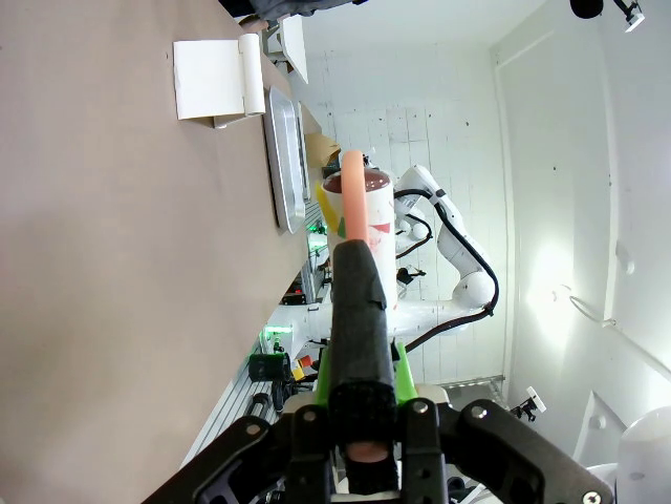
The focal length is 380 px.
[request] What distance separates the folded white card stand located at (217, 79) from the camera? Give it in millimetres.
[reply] About 410 mm.
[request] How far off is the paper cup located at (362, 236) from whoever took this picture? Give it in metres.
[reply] The camera is 0.176 m from the paper cup located at (362, 236).
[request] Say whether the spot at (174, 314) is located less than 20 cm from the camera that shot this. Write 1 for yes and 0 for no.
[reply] 0
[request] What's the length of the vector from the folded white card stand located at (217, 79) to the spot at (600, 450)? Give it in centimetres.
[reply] Somewhere around 310.0 cm.
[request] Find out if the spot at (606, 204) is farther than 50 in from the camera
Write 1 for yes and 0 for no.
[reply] 1
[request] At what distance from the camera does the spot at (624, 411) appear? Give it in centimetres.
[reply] Maybe 188.4 cm.
